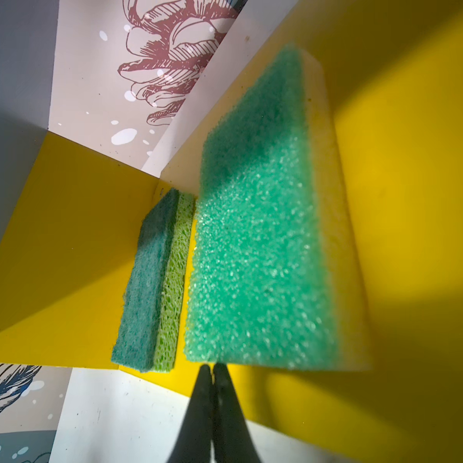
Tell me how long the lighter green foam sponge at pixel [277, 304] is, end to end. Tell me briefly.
Roughly 4.3 inches.
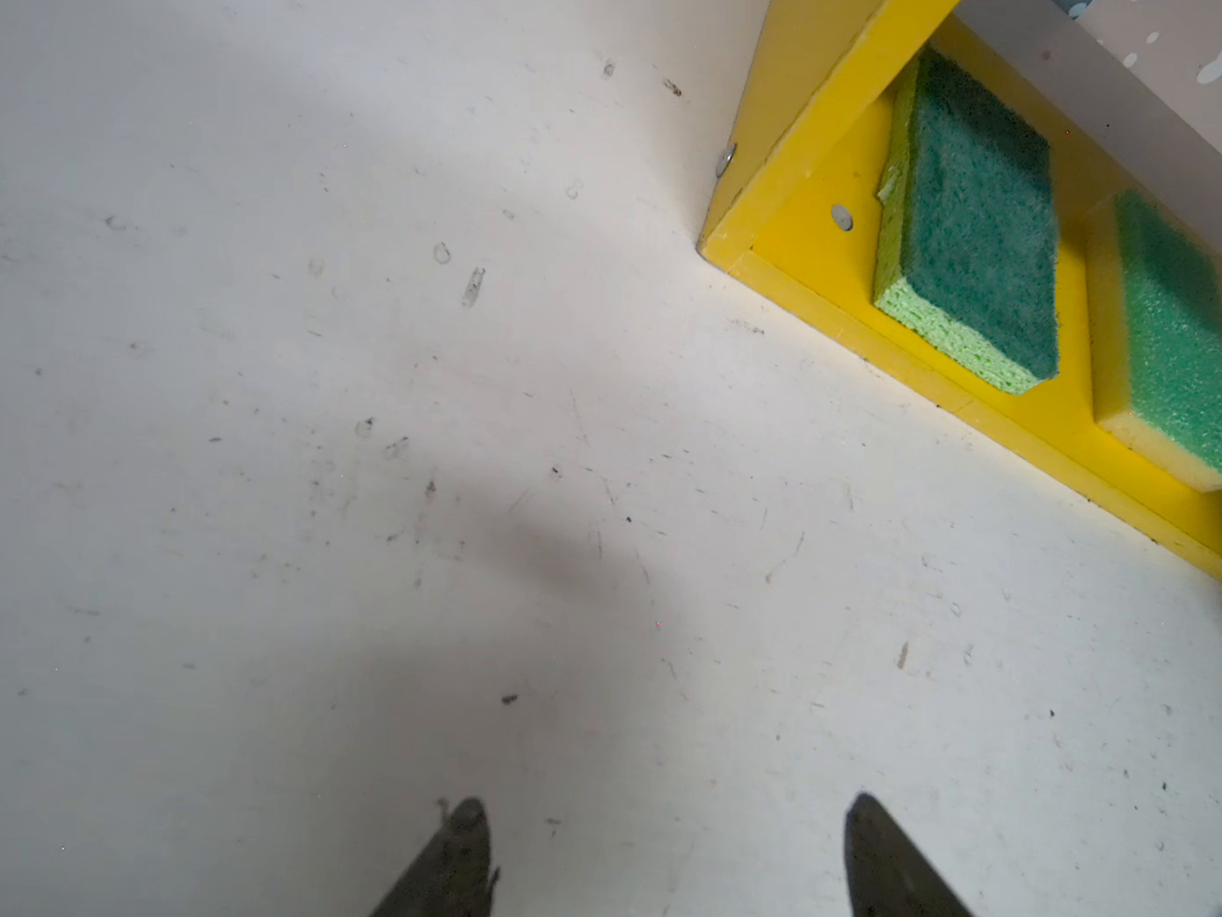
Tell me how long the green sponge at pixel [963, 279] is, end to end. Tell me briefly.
Roughly 4.6 inches.
